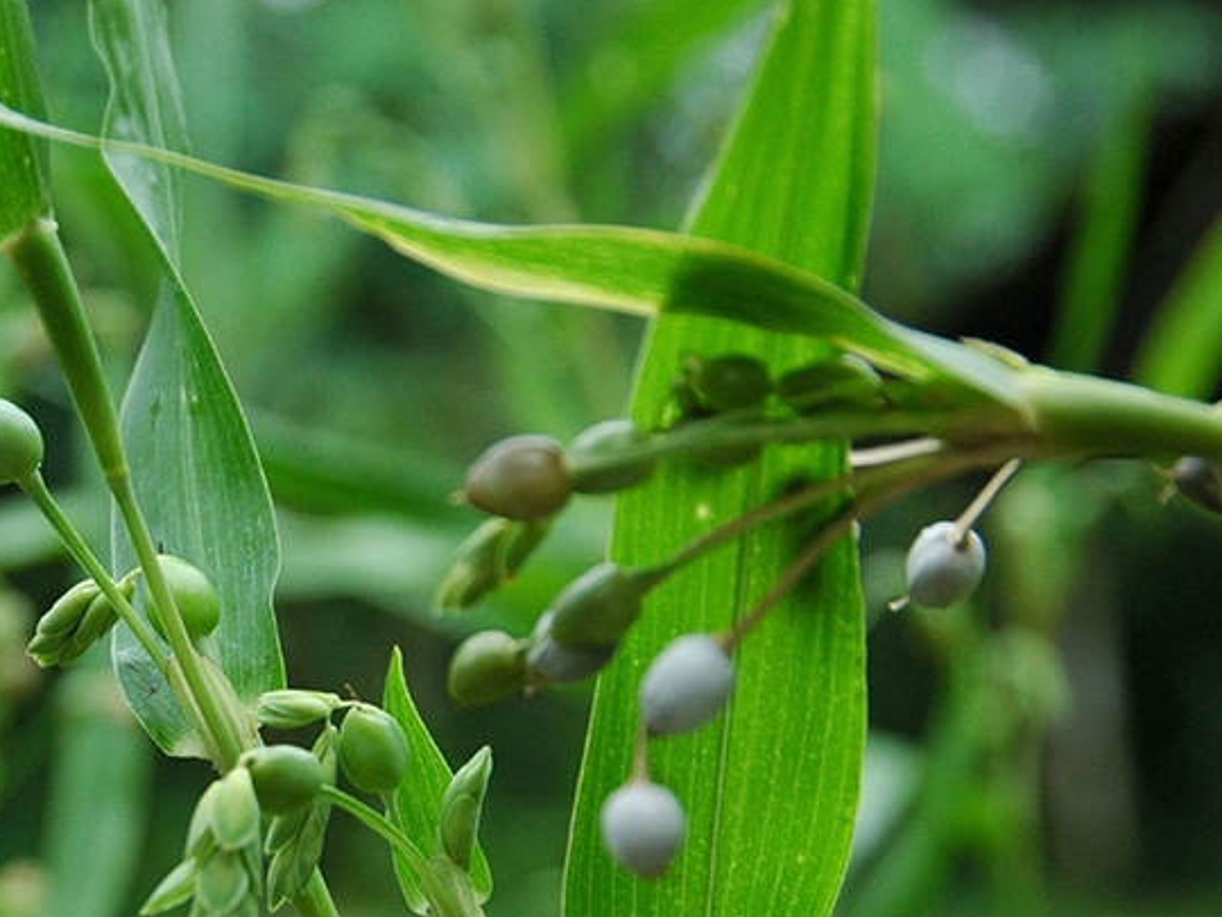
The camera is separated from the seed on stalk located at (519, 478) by 217 mm.
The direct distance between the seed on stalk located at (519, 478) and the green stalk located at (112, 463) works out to 48 mm.
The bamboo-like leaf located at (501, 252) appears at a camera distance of 232 mm.
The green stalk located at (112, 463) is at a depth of 251 mm.
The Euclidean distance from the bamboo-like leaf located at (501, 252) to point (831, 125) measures 58 mm.
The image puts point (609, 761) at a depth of 273 mm.
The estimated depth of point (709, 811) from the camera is 279 mm.
